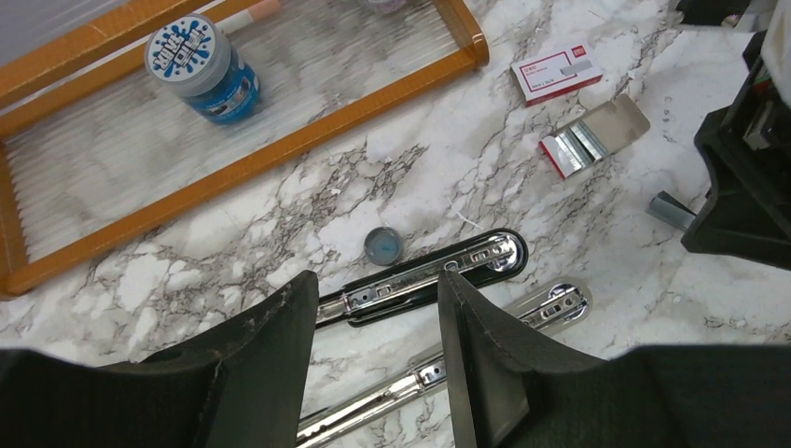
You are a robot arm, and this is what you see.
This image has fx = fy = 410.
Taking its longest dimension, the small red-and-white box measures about 0.07 m.
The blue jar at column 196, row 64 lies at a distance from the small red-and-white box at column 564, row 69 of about 0.30 m.
